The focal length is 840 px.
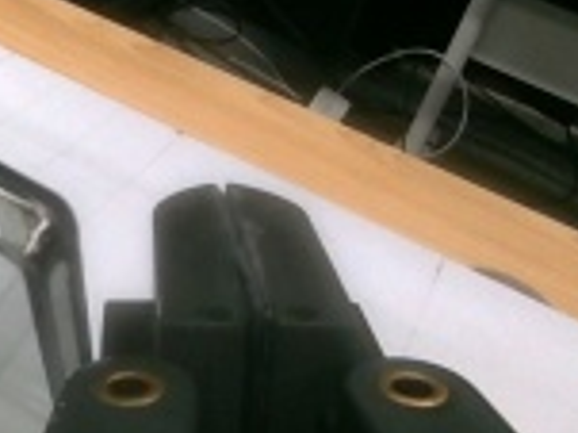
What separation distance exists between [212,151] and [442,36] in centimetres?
136.7

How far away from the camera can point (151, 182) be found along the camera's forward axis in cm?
32.8

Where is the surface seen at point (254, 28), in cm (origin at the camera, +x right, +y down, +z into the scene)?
(-8.6, -43.1, 193.4)

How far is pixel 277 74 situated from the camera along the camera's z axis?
188.6 centimetres

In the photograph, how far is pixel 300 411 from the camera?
0.269 feet

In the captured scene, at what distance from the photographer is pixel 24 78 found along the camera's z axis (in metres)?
0.360

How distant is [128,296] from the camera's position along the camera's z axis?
276 millimetres

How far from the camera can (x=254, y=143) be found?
1.317 ft

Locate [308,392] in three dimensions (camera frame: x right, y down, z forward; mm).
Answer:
(2, 17, 82)

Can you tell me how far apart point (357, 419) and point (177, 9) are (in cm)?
198.2

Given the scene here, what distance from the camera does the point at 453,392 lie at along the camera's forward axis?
7.4 cm

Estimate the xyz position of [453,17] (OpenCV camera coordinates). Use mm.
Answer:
(296, -370, 1623)

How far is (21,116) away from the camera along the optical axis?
13.23 inches

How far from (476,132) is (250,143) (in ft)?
5.221

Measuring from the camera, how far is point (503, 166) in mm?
1844

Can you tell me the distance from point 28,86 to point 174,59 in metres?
0.110
